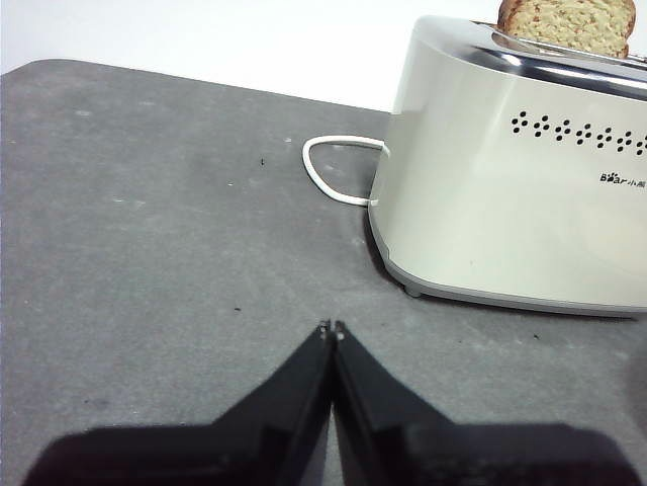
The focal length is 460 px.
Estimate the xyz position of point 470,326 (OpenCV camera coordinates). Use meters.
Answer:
(0.102, 0.061, 0.337)

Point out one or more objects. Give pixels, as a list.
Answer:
- white cord [322,183]

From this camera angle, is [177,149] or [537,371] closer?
[537,371]

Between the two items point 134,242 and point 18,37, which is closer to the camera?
point 134,242

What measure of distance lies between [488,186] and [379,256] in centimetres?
12.9

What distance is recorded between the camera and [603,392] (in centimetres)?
30.5

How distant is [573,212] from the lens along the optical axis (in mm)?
297

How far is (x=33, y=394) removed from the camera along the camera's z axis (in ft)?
0.753

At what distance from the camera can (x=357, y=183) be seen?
0.516 metres

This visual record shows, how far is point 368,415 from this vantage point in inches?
3.20

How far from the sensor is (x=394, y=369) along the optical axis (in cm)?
28.8

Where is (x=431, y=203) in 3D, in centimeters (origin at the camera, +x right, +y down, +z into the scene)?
(6.7, -2.7, 30.9)

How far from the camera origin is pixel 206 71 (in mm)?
730

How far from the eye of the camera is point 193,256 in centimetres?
34.6

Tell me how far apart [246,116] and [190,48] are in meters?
0.178

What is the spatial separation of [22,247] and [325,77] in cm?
54.9

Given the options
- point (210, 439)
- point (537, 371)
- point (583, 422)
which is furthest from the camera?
point (537, 371)

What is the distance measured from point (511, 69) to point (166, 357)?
0.826 feet
